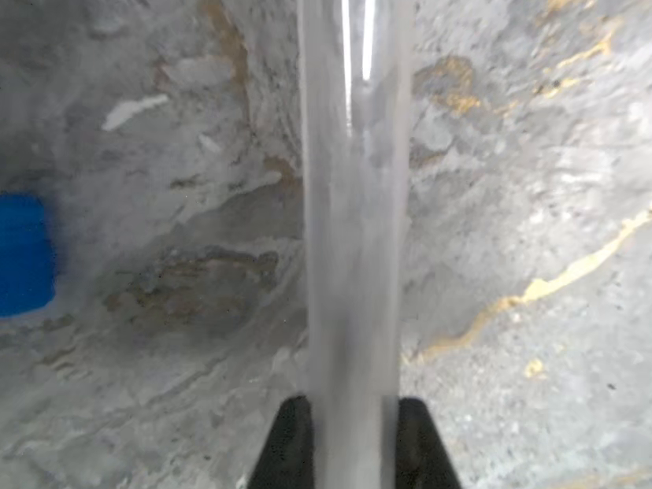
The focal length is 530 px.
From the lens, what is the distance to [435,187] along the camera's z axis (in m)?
0.105

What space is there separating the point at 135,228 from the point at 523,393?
0.090 m

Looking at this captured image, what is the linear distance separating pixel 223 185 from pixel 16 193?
0.148 ft

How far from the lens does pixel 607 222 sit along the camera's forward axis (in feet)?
0.337

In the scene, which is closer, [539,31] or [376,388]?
[539,31]

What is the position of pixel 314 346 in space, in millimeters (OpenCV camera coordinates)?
(-2, 19, 120)

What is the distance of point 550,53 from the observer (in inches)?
3.60

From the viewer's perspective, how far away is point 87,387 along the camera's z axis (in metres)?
0.134

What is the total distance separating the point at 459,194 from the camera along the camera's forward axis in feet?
0.343

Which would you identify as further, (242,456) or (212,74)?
(242,456)

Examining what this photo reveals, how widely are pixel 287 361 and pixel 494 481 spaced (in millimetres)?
54

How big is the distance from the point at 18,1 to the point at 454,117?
88 millimetres

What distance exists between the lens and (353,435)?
0.407 ft

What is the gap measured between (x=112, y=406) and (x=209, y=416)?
0.023 metres

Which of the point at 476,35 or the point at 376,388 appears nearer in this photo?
the point at 476,35

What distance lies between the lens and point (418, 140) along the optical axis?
10.1cm

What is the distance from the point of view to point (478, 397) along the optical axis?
12.2cm

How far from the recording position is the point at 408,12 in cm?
9.2

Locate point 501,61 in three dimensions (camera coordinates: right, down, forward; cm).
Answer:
(3.3, -3.2, 9.3)

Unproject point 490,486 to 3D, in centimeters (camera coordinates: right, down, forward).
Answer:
(3.8, 5.0, 13.0)

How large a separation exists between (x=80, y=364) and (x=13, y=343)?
1.6cm
